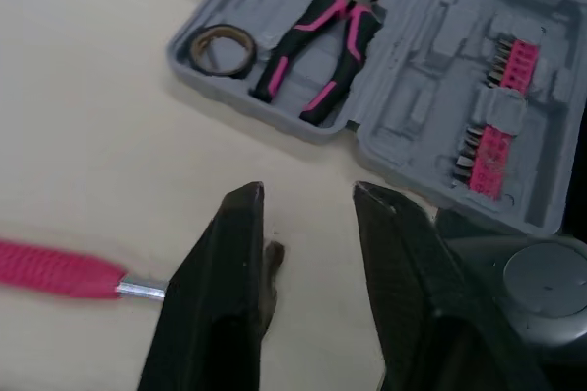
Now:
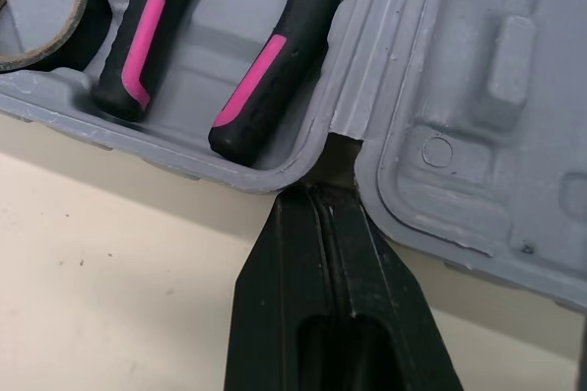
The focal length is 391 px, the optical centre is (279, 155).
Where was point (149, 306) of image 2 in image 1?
[164, 114]
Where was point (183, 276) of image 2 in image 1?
[181, 105]
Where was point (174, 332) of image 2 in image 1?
[173, 124]
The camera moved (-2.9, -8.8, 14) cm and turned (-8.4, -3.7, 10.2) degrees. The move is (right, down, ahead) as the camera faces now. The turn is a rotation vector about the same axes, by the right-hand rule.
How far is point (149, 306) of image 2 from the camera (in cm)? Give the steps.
Same point in image 1: (164, 114)
Lens distortion: small
Without the rotation = (164, 114) rotated by (8.4, 3.7, -10.2) degrees = (178, 75)
Disparity in y = 75 - 306 = -231 px
Pixels from centre = 75 - 155 = -80 px
Depth = (focal length * move down - pixels from centre * move ahead) / disparity = (391 * (-8.8) - (-80) * 14) / (-231) = (-3440.8 - (-1120)) / (-231) = -2320.8 / (-231) = 10.0 cm
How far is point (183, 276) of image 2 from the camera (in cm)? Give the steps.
Same point in image 1: (181, 105)
Lens distortion: small
Without the rotation = (181, 105) rotated by (8.4, 3.7, -10.2) degrees = (193, 63)
Disparity in y = 63 - 276 = -213 px
Pixels from centre = 63 - 155 = -92 px
Depth = (focal length * move down - pixels from centre * move ahead) / disparity = (391 * (-8.8) - (-92) * 14) / (-213) = (-3440.8 - (-1288)) / (-213) = -2152.8 / (-213) = 10.1 cm
